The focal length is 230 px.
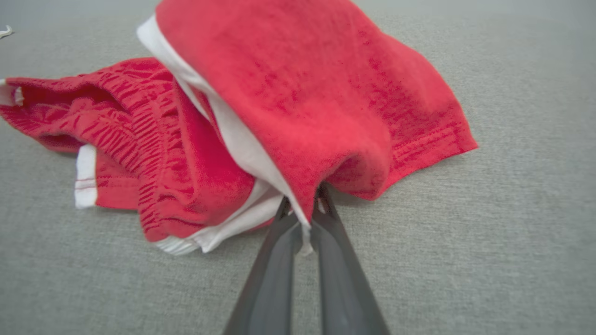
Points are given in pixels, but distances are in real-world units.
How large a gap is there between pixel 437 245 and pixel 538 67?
0.717 feet

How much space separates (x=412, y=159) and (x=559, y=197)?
0.09 meters

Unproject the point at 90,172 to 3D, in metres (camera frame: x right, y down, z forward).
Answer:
(-0.118, 0.003, 0.126)

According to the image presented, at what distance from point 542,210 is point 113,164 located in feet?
0.80

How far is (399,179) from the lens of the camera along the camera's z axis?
5.38 inches

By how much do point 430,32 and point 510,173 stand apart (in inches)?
7.33

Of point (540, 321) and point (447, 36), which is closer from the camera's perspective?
point (540, 321)

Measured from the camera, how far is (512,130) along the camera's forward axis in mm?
156

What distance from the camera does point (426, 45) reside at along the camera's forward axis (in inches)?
9.01

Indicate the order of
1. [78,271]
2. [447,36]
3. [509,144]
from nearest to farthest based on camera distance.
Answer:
[78,271] < [509,144] < [447,36]

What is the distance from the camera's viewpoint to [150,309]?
4.31 inches

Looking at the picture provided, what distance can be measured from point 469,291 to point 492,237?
0.03 meters

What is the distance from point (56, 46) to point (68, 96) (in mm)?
209

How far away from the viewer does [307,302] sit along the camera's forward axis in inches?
4.25

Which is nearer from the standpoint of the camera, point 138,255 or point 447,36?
point 138,255

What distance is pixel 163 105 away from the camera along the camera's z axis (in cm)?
13.2

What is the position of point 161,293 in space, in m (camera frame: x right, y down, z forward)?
(-0.068, 0.063, 0.112)

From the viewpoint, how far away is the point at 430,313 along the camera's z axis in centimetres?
10.4

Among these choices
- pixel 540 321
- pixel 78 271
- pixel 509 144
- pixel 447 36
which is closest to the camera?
pixel 540 321

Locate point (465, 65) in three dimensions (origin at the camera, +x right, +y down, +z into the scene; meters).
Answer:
(0.151, -0.092, 0.205)

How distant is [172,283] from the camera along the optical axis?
0.375 feet

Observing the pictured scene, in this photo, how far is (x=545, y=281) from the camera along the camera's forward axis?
0.346 ft

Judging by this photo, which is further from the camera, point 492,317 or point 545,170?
point 545,170
